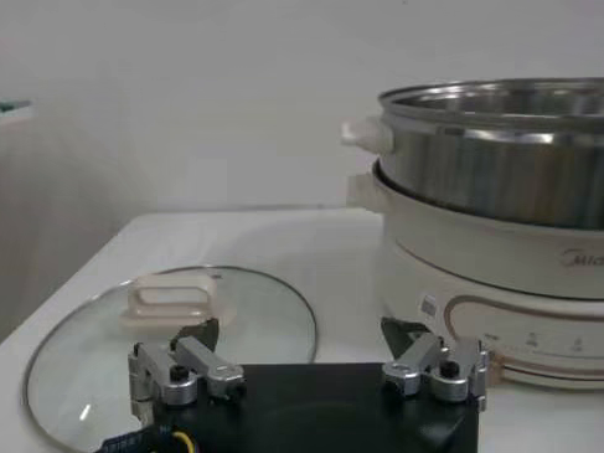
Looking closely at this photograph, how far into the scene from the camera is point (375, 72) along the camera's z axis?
651 millimetres

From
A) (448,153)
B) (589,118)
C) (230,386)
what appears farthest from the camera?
(448,153)

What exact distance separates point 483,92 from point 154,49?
491mm

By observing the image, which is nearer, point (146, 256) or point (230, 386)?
point (230, 386)

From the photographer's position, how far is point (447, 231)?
0.321 meters

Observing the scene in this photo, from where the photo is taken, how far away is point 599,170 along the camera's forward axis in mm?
255

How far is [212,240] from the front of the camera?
0.631m

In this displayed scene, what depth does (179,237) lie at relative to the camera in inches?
25.39

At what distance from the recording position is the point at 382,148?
1.179 ft

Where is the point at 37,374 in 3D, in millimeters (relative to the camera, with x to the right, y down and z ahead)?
(-249, 138, 365)

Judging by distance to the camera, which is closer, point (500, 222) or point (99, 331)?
point (500, 222)

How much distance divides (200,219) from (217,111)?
0.188 metres

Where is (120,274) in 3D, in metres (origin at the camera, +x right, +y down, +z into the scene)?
(-0.247, 0.066, 0.540)

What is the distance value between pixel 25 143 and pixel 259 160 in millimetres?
424

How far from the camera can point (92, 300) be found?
0.477 meters

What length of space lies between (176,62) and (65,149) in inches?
10.34

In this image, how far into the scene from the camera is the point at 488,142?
0.909ft

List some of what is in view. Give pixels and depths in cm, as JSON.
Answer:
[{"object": "cover", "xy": [165, 299], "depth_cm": 39.9}]
